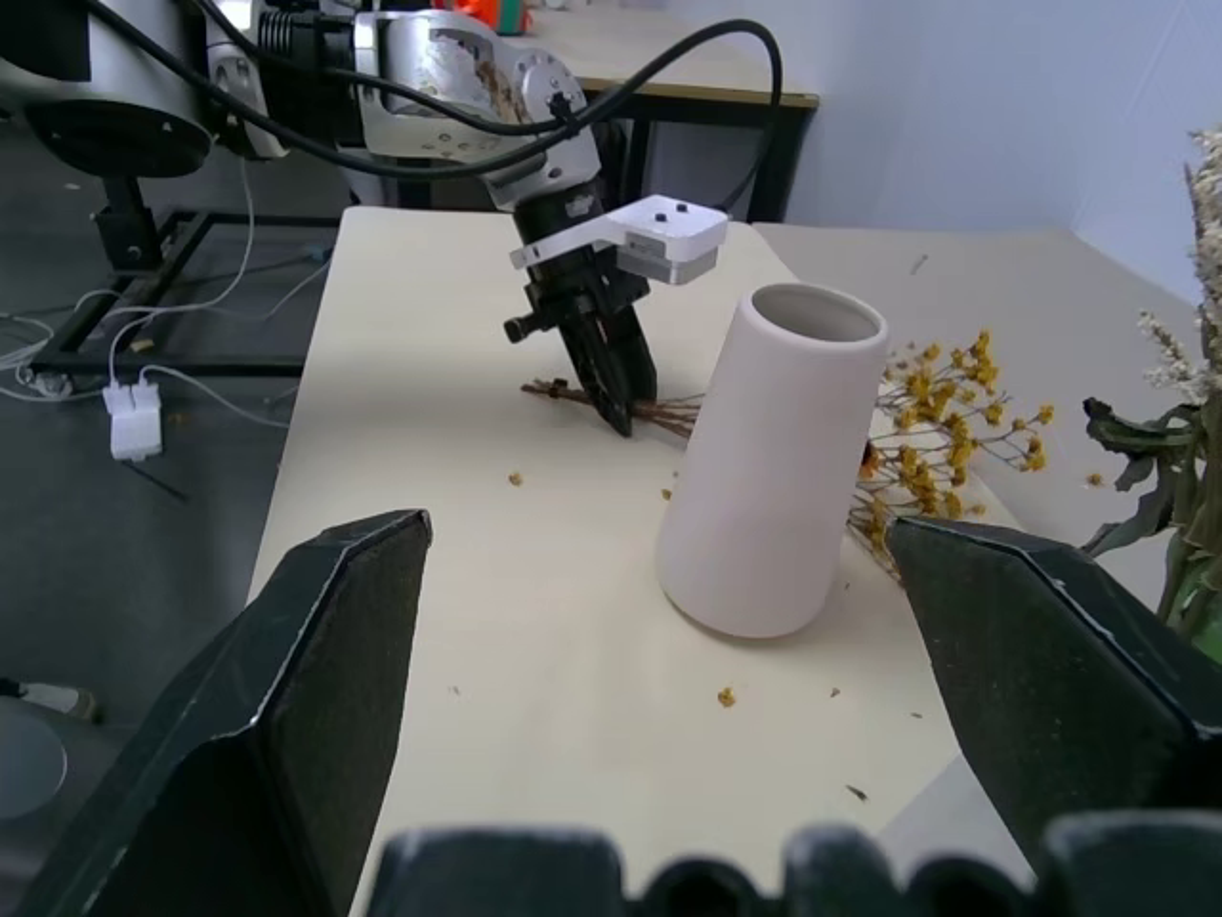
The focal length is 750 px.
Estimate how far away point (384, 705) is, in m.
0.083
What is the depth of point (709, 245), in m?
0.385
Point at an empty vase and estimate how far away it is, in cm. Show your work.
Location: (774, 469)
Opposite edges: (724, 632), (822, 287)
Size in pixels = sqrt((822 - 724)^2 + (632 - 287)^2) = 359 px
Real size ≈ 14.8 cm
Depth = focal length * real size / size in pixels = 750 * 14.8 / 359 = 30.9 cm
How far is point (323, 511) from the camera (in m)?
0.374
